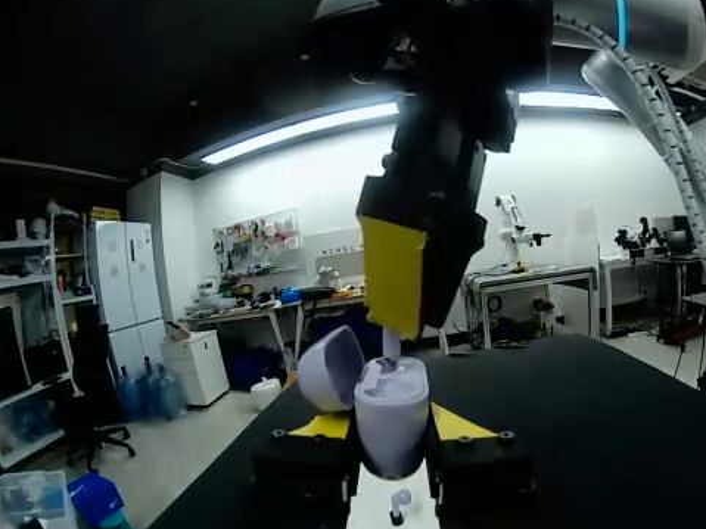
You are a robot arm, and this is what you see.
- Could you estimate how far the spot at pixel (298, 324) is from the camera? [meters] Roughly is fine. Digits only.
= 2.8
- So how far is the open earbud case located at (391, 411) from the spot at pixel (357, 330)? [meters] Roughly is fine. Digits only.
= 2.8
- If I'm looking through this camera, how far away is the spot at pixel (457, 344)? [meters] Roughly is fine. Digits only.
= 3.1
- How far off is the spot at pixel (298, 324) from the spot at pixel (566, 117)? [meters] Roughly is fine. Digits only.
= 3.7
- Which is nearer to the camera, would you say: the spot at pixel (357, 330) or the open earbud case located at (391, 411)?
= open earbud case located at (391, 411)
- Distance of the spot at pixel (566, 117) from the lens? [meters] Roughly is fine. Digits only.
= 2.7
- Find the distance between the spot at pixel (528, 181) and the camera. [meters] Roughly is fine. Digits only.
= 2.8
